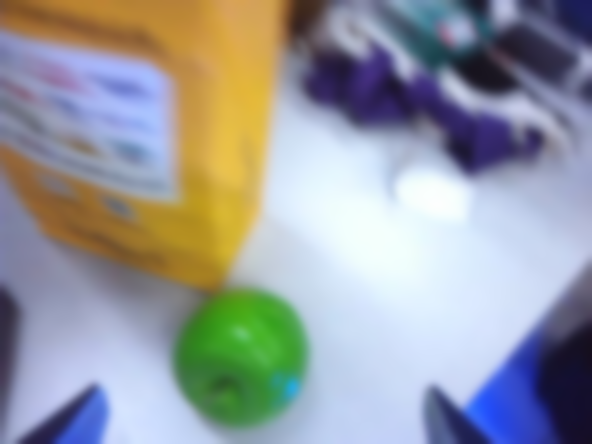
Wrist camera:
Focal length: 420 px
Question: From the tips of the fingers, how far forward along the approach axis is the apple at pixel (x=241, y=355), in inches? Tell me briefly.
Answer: Approx. 3.9 in.

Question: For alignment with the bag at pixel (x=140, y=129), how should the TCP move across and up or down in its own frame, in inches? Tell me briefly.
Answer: Just 2.6 in to the left and 0.9 in up.

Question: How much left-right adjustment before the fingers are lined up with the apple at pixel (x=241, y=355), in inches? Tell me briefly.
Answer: Around 1.0 in to the left.

